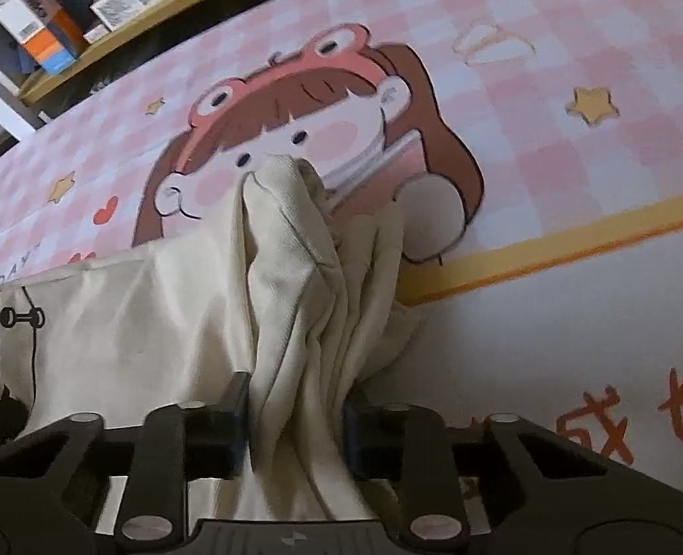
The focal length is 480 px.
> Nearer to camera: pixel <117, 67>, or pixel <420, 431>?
pixel <420, 431>
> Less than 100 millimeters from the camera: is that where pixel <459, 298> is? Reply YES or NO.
NO
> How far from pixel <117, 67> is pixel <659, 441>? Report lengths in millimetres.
approximately 586 millimeters
